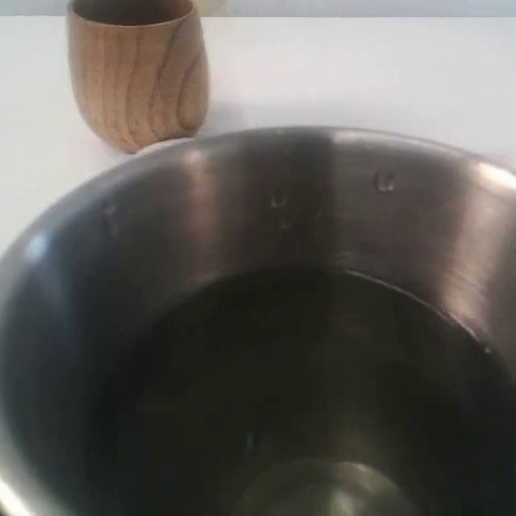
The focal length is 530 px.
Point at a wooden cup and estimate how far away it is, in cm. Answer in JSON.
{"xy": [138, 70], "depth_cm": 27.4}
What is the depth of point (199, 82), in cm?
30.0
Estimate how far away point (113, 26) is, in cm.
26.0
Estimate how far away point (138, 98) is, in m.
0.283
